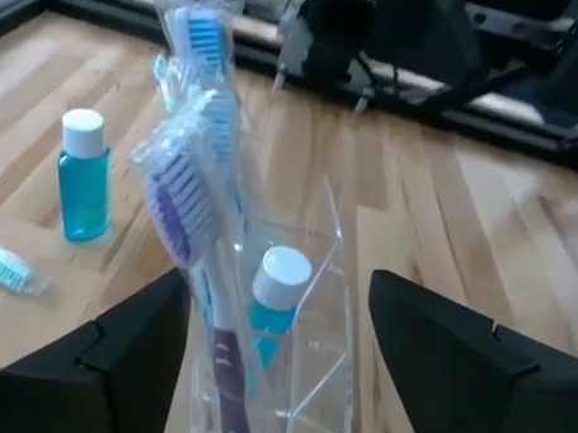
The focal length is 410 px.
To measure how far the teal bottle at x=85, y=151 is from the gripper, holding the tape's zero end at the gripper, which way would the tape run as seen from the camera, left or right? Left.
Which direction in the camera image, right or left, would you advise sending the gripper so it ends up nearer the teal bottle at x=85, y=151? Left.
